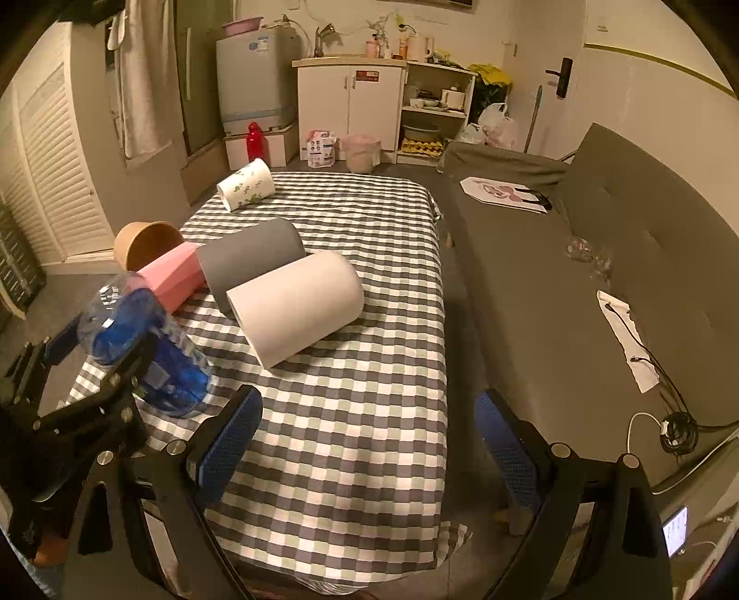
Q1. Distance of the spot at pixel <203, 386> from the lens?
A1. 192 mm

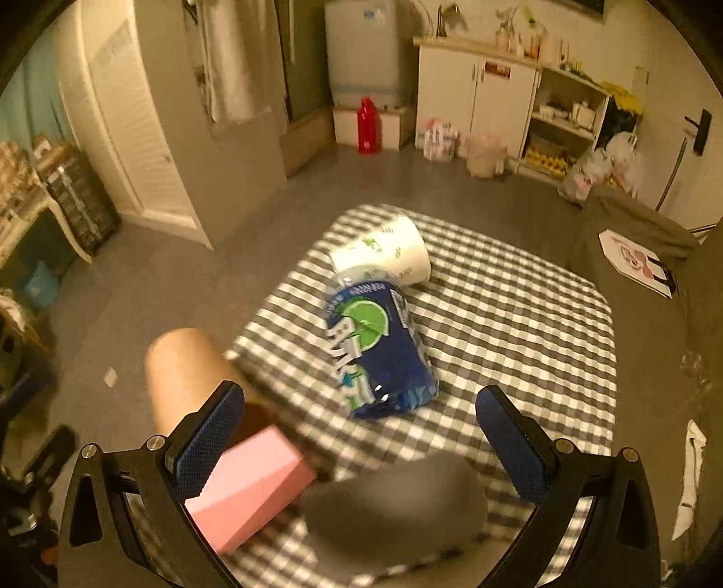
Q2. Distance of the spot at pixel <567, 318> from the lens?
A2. 256 mm

